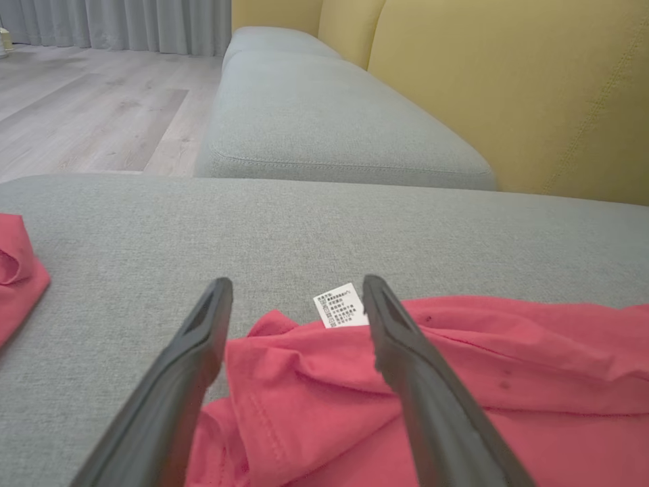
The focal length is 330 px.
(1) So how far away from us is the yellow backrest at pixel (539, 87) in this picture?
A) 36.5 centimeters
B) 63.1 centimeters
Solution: B
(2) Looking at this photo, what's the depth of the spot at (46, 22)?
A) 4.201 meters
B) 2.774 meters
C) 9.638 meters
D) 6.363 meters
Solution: B
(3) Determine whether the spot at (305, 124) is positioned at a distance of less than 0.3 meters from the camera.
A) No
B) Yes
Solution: A
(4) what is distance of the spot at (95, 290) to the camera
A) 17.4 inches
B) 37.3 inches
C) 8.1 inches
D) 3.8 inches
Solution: C
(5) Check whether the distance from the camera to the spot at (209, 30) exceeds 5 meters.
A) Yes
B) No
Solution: B
